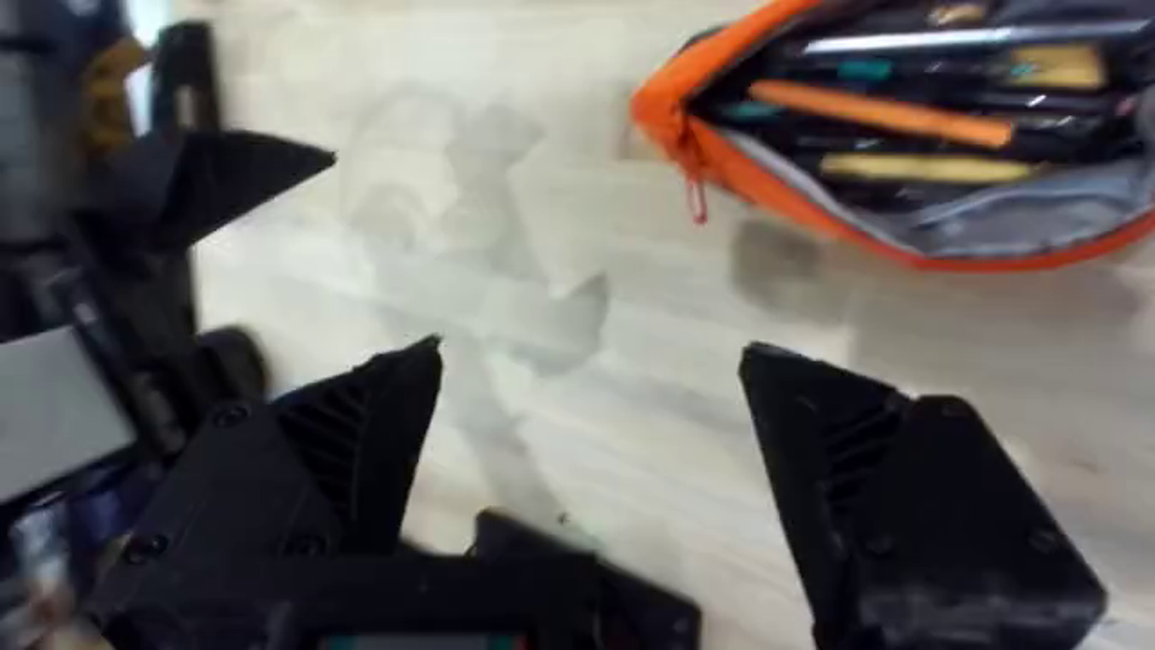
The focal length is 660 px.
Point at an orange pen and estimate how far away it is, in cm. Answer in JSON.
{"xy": [896, 116], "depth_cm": 28.4}
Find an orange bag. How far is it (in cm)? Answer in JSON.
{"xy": [704, 152], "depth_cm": 29.5}
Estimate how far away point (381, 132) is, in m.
0.532
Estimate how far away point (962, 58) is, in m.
0.274
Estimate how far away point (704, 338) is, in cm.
40.9
